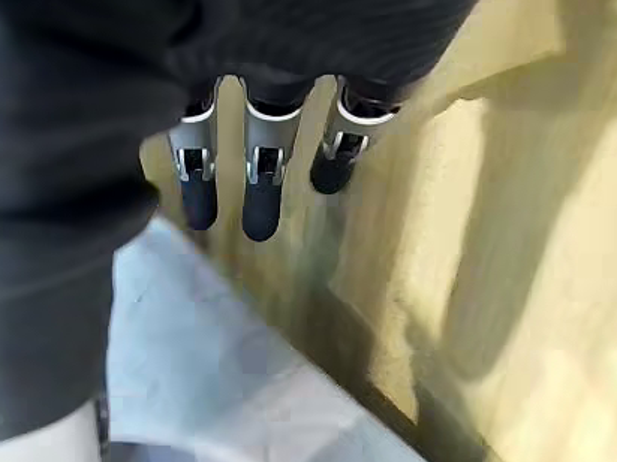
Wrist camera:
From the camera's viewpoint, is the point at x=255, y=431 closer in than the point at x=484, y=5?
nope
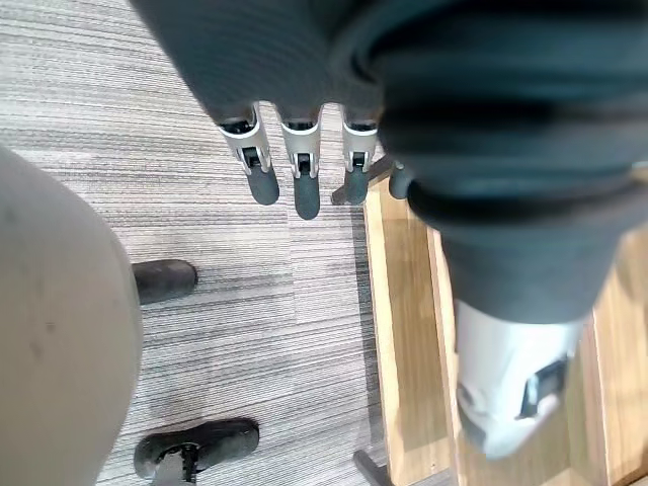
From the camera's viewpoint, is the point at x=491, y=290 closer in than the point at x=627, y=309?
yep
